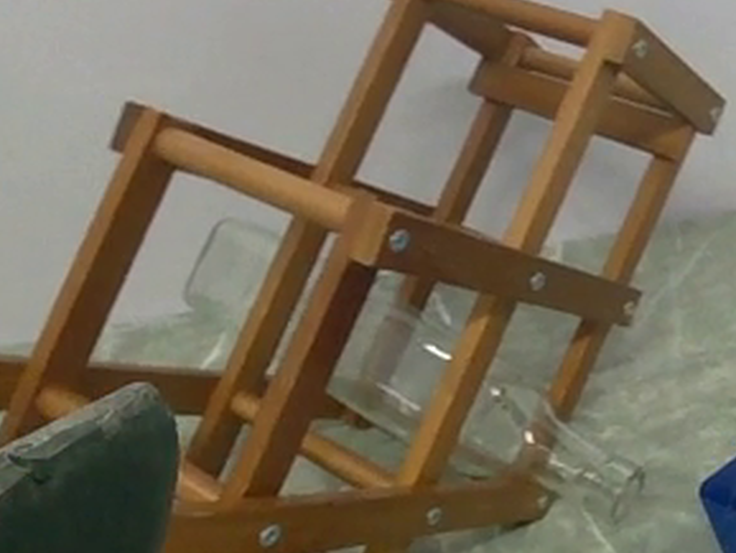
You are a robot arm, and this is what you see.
| estimated depth of point x=648, y=14 | 64 cm |
| point x=217, y=161 distance to camera | 41 cm |
| point x=709, y=462 z-depth | 55 cm |
